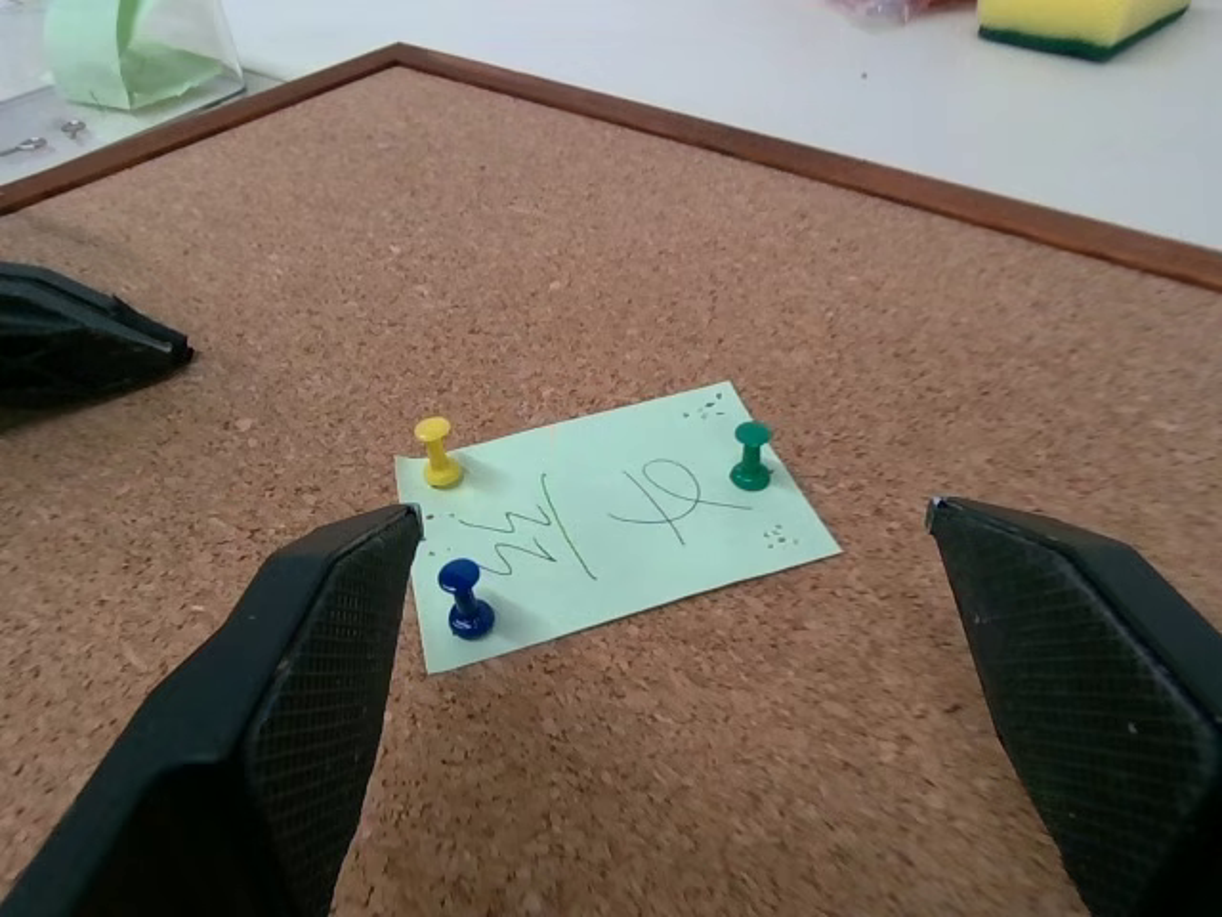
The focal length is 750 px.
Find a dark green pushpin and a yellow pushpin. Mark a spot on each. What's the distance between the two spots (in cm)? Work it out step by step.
Dark green pushpin: at (751, 453), depth: about 14.1 cm
Yellow pushpin: at (438, 449), depth: about 14.6 cm
Difference across the image: about 6.0 cm
Depth difference = 14.6 - 14.1 = 0.5 cm
Straight-line distance = sqrt(difference across the image^2 + depth difference^2) = sqrt(6.0^2 + 0.5^2) = 6.0 cm
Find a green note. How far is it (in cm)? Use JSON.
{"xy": [617, 524], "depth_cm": 14.1}
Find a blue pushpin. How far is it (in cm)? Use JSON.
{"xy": [461, 597], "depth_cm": 12.0}
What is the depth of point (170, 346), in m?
0.176
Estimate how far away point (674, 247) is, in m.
0.212
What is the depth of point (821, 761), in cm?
10.8
